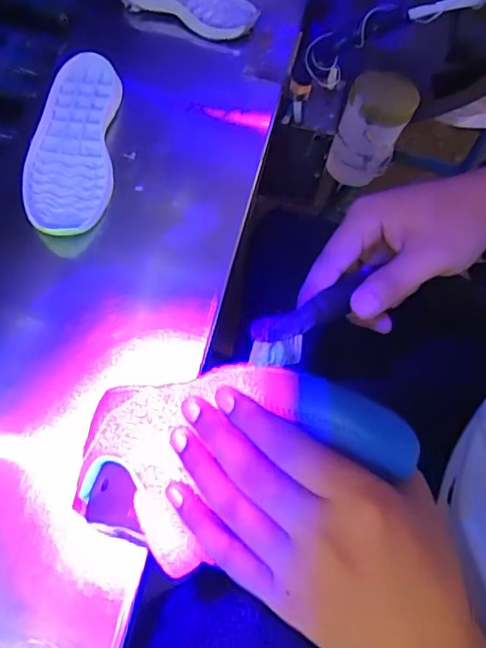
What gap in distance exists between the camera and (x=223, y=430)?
291 mm

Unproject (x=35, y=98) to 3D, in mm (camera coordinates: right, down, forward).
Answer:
(-237, -258, 579)

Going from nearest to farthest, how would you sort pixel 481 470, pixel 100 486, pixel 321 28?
pixel 100 486, pixel 481 470, pixel 321 28

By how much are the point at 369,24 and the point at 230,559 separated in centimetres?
43.6

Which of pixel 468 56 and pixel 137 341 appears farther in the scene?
pixel 468 56

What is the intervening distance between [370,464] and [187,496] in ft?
0.31

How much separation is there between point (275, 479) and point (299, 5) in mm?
903

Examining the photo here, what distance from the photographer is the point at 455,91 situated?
0.72m

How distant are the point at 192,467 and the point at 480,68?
2.215 feet

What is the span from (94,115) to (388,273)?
1.113 ft

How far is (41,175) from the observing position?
489 mm

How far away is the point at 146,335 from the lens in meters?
0.56

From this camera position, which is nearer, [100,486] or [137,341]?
[100,486]

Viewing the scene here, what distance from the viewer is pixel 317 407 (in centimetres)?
28.5

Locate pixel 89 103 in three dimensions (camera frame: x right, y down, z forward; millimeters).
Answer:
(-154, -222, 513)

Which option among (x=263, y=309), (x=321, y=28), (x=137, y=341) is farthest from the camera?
(x=321, y=28)

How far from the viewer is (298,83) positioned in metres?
0.55

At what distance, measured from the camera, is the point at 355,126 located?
0.61 m

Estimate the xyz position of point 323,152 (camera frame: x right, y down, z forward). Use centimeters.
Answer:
(9.6, -20.7, 63.6)

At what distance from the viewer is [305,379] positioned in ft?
0.96

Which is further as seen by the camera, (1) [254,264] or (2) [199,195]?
(1) [254,264]

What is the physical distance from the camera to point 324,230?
746mm

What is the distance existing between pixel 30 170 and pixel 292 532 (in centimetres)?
39.5
